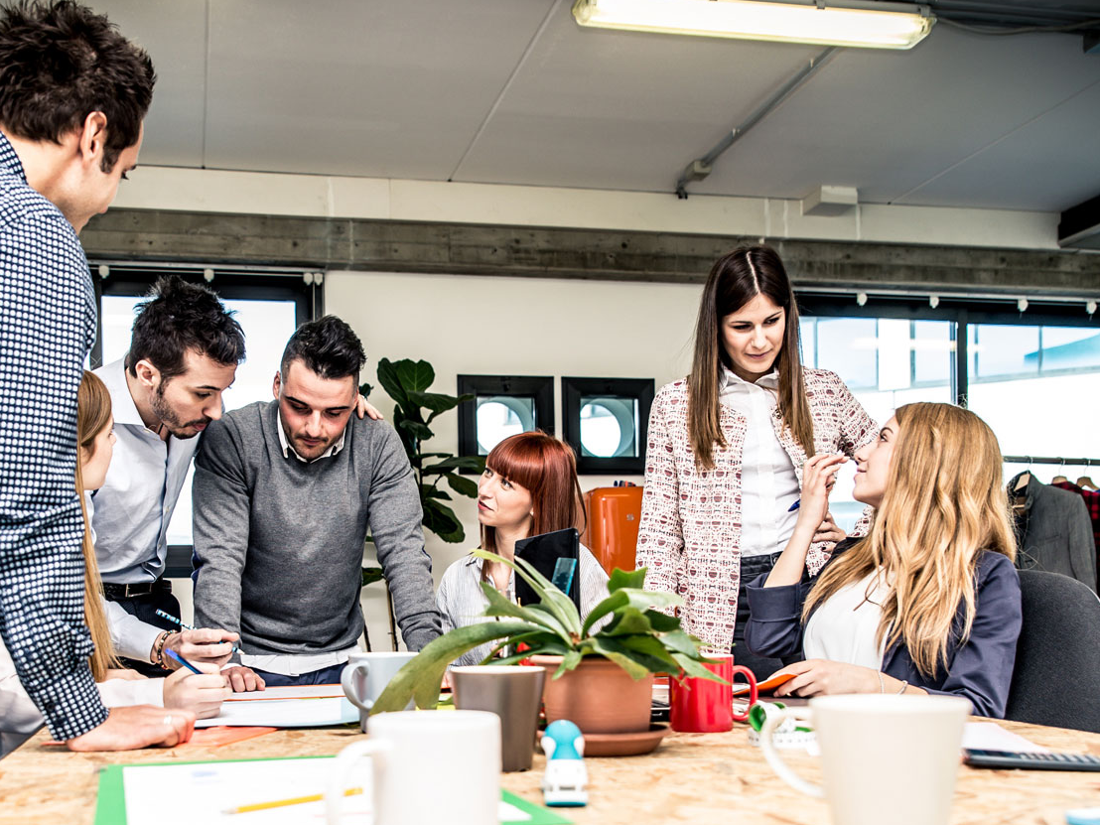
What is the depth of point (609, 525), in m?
5.004
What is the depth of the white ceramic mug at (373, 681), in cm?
132.8
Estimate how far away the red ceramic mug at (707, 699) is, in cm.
129.5
